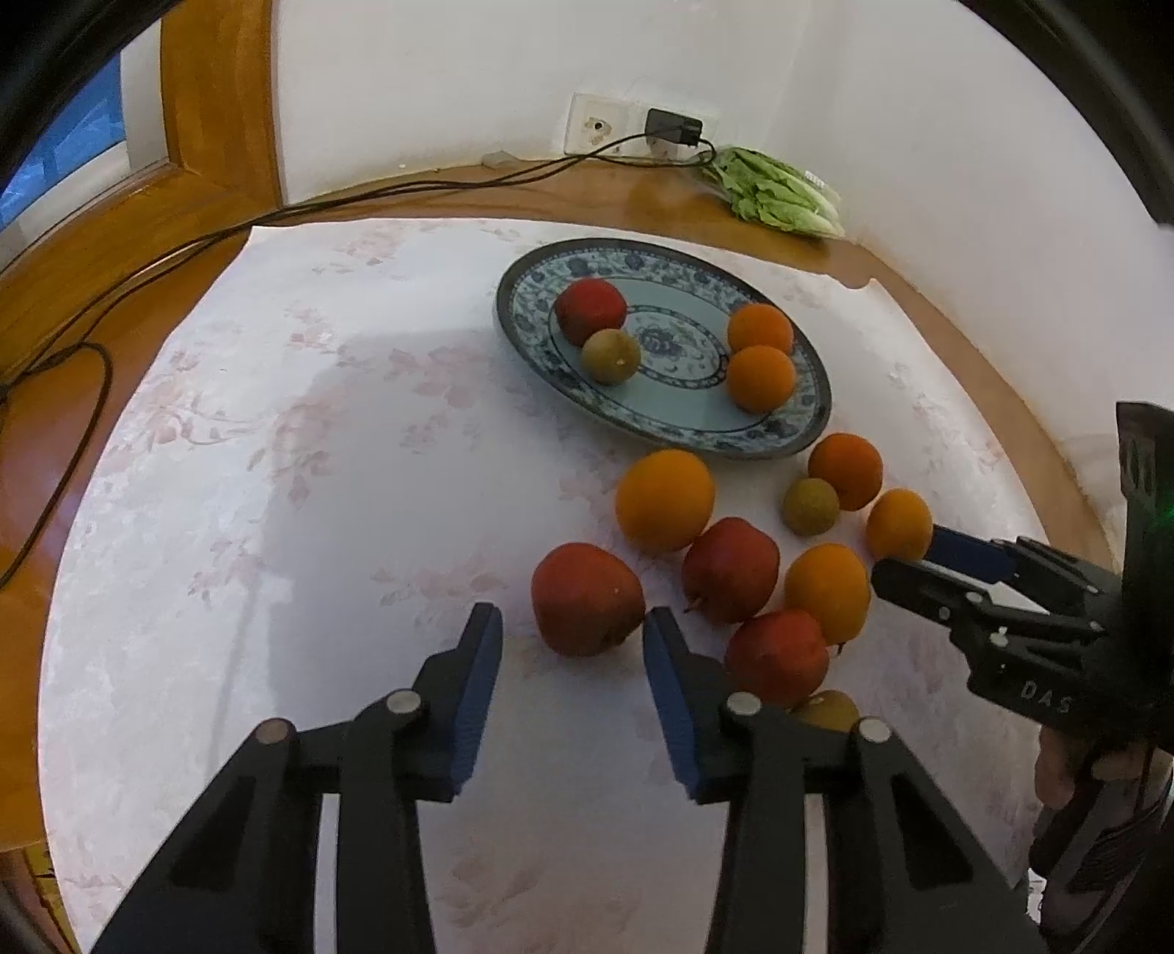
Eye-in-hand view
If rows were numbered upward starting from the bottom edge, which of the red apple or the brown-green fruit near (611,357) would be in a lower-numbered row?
The red apple
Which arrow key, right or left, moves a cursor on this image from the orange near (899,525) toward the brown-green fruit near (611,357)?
Left
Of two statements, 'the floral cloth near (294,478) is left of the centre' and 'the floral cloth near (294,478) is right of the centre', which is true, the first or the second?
The first
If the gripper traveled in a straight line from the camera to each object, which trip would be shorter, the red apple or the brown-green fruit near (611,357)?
The red apple
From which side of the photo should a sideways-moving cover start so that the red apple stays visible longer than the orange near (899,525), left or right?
Right
